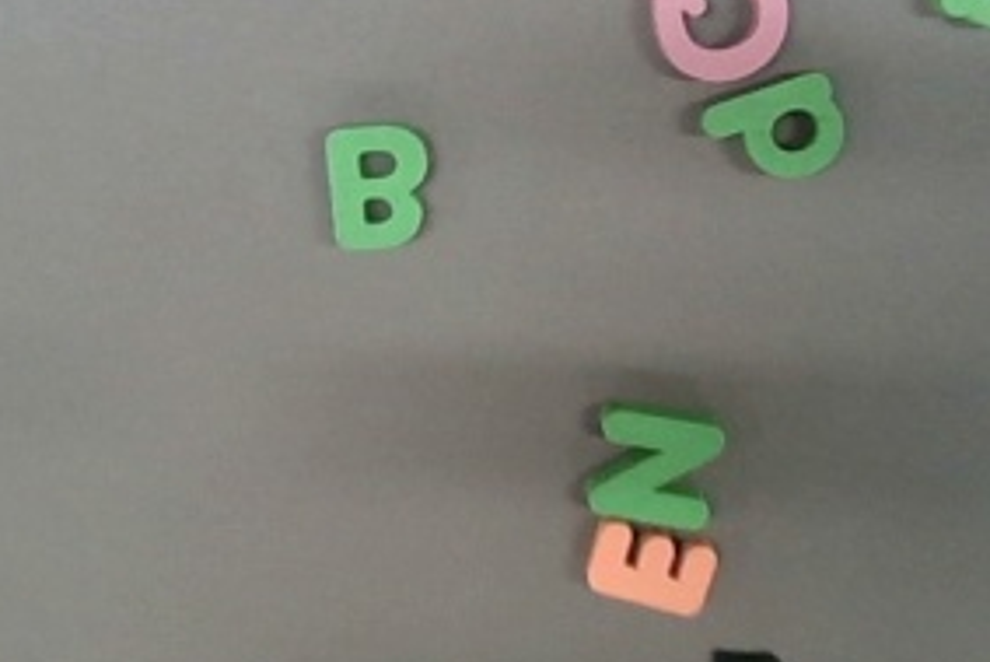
- Tell me the width of the green letter at pixel (x=376, y=197) in the real world. Use mm.
- I'd put it at 22 mm.
